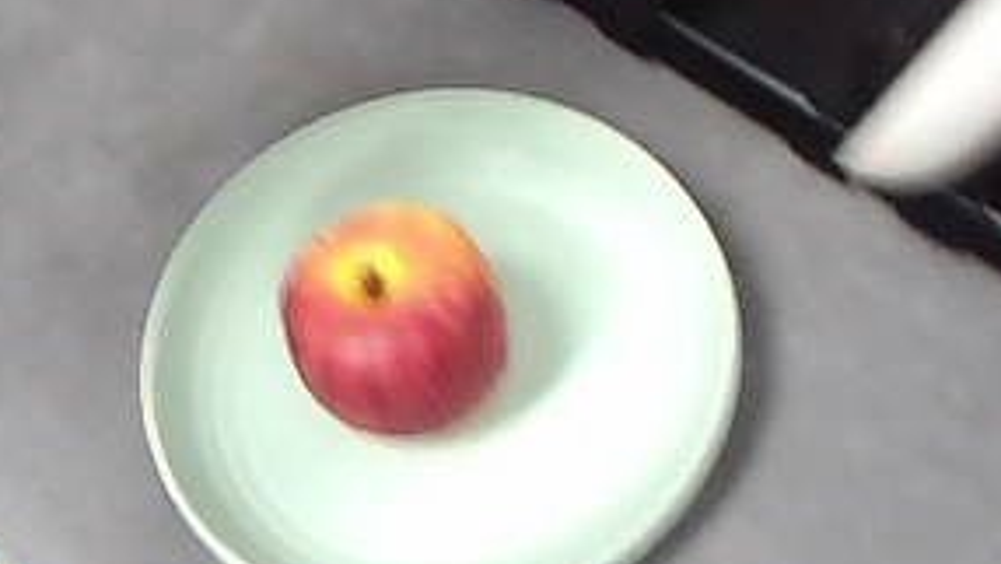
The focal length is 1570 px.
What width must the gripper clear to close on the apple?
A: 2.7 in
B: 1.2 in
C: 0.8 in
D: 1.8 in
A
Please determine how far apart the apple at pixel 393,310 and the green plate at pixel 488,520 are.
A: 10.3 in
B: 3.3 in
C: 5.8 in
B
